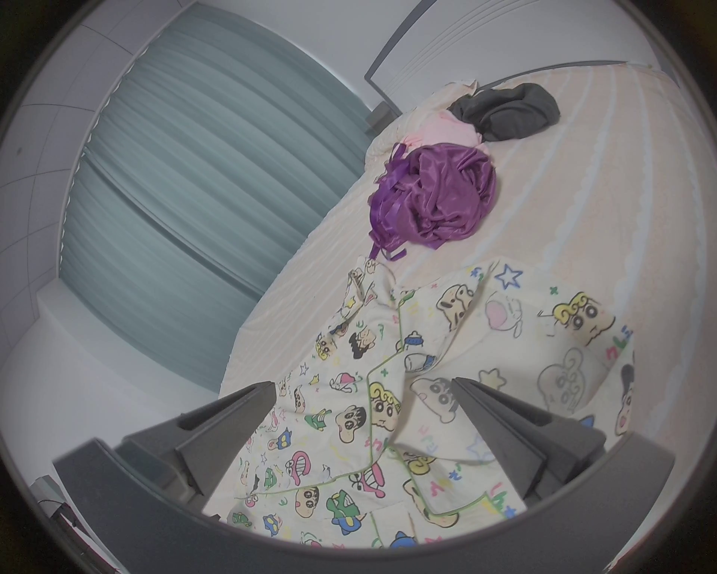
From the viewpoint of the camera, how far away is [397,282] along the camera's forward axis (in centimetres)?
29.0

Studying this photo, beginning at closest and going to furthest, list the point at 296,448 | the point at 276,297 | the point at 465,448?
the point at 465,448
the point at 296,448
the point at 276,297

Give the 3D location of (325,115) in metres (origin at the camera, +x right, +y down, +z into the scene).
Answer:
(-0.249, -1.322, 1.167)

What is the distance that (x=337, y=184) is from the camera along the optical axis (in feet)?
4.463

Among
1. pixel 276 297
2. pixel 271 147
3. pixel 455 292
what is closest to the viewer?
pixel 455 292

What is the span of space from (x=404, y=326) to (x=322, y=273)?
0.405 meters

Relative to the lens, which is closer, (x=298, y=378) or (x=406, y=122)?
(x=298, y=378)

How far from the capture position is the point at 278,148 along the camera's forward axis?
3.722 ft

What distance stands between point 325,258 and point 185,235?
1.400 m

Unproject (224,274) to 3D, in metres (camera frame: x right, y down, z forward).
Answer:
(-1.092, -0.108, 1.392)

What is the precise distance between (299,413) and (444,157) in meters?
0.456

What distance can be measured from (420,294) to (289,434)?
299mm

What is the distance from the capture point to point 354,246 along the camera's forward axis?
497mm

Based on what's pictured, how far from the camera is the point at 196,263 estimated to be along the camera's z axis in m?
1.287

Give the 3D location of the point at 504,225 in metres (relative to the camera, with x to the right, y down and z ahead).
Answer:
(0.179, -0.076, 0.194)

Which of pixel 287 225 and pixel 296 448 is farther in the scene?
pixel 287 225

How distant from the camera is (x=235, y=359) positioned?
905mm

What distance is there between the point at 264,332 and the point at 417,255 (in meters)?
0.661

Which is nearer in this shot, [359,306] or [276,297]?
[359,306]

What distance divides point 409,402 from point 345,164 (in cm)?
159.2

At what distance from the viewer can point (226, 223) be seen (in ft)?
4.102

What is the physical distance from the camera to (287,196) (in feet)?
4.260

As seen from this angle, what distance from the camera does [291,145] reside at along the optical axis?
3.777 ft
